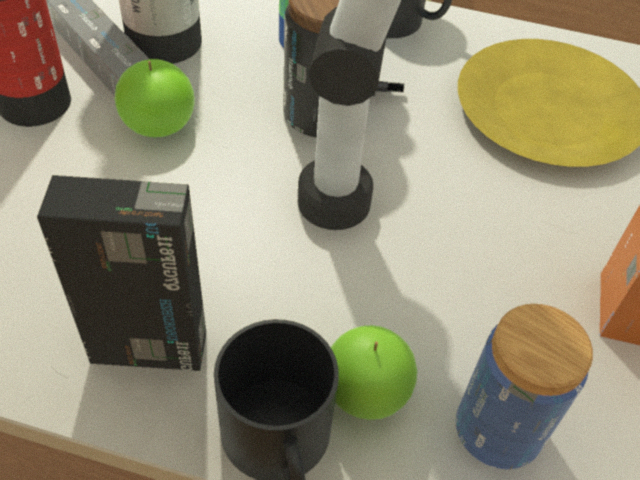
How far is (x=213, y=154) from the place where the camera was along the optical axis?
790 millimetres

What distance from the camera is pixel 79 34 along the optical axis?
84.2 cm

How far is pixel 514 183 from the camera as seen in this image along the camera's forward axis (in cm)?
78.7

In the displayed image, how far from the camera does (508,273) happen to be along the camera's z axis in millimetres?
713

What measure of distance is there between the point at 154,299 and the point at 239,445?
0.121 meters

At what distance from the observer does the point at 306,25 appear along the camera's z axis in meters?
0.708

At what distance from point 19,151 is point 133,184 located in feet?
1.086

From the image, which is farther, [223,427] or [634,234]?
[634,234]

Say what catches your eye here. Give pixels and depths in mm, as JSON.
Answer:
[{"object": "plate", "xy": [552, 102], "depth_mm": 863}]

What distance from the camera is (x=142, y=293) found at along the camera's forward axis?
54.8 centimetres

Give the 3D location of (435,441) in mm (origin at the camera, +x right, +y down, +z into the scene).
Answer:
(91, 159, 605)

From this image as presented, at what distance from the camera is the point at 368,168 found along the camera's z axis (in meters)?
0.789

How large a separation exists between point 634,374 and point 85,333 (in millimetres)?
455

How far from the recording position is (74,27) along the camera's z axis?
849mm

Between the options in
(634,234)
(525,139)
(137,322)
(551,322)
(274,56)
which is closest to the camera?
(551,322)

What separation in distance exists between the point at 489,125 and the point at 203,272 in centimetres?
34.7

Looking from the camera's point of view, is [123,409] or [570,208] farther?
[570,208]

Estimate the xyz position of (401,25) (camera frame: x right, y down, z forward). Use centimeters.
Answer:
(9.7, -25.6, 91.6)
